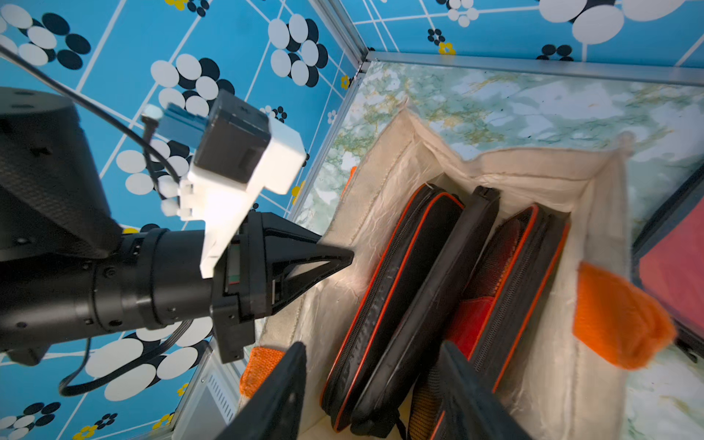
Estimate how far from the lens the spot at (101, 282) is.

0.141 meters

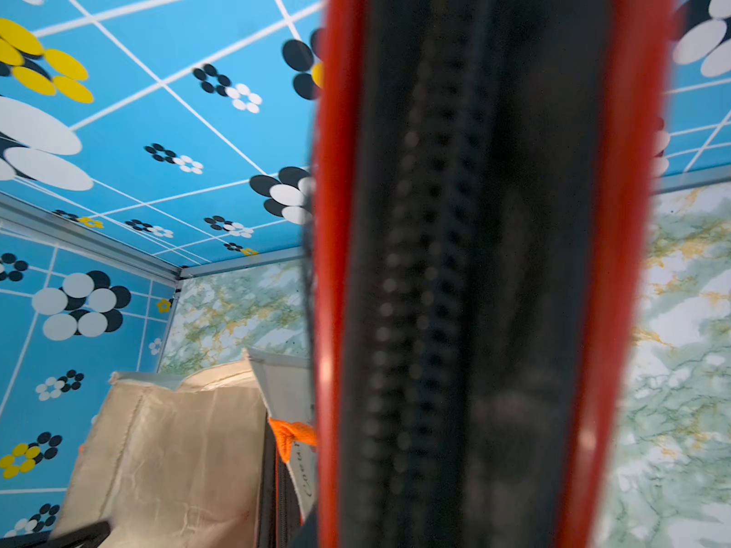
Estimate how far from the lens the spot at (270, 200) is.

0.552 meters

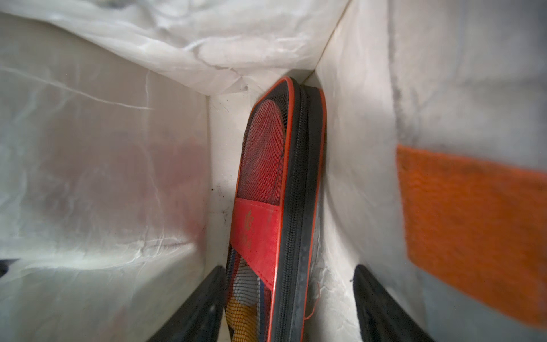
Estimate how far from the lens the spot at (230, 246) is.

0.232 meters

